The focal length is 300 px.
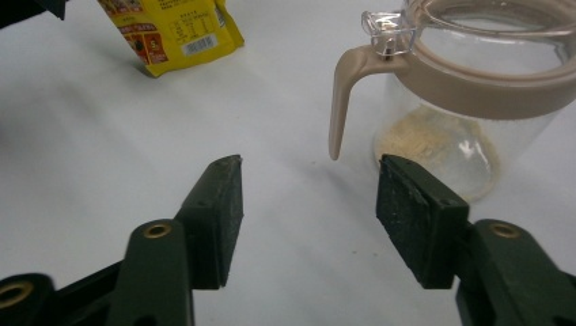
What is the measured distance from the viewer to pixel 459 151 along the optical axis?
0.195 metres

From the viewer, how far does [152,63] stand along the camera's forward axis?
0.917 ft

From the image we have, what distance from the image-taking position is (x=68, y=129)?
26.1 cm

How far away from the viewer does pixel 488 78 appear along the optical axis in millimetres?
111

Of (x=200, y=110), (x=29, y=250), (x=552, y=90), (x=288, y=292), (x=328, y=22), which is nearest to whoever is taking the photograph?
(x=552, y=90)

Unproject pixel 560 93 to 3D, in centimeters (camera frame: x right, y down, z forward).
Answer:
(10.5, -2.7, 11.3)

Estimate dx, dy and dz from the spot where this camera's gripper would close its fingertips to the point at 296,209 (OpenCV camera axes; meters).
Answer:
(-0.003, 0.023, 0.075)

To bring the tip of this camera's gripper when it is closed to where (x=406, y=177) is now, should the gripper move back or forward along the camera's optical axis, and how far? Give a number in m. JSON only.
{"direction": "back", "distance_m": 0.026}

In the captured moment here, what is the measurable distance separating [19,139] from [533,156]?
40.3cm

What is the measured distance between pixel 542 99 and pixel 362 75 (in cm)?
6.9

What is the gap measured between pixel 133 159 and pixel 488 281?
0.237 metres

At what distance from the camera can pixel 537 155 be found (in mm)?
188

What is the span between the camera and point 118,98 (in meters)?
0.279

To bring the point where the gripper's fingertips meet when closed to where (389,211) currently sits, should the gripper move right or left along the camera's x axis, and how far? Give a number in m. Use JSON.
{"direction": "right", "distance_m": 0.025}

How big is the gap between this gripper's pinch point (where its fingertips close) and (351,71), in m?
0.051

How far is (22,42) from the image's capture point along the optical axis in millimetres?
361

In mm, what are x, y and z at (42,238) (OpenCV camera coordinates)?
(-166, 51, 199)

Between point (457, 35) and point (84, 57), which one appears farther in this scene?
point (84, 57)

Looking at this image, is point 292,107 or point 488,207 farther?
point 292,107

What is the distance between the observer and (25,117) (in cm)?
27.8

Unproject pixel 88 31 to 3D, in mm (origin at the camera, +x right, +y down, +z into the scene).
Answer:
(-246, -162, 363)

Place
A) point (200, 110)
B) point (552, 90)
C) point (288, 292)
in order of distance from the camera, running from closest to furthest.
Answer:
point (552, 90) < point (288, 292) < point (200, 110)

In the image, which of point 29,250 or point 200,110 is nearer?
point 29,250

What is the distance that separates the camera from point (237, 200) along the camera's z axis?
9.6 centimetres

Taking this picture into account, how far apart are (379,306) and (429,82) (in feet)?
0.362

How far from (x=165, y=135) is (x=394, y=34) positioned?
19.2 centimetres

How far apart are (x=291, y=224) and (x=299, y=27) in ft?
0.739
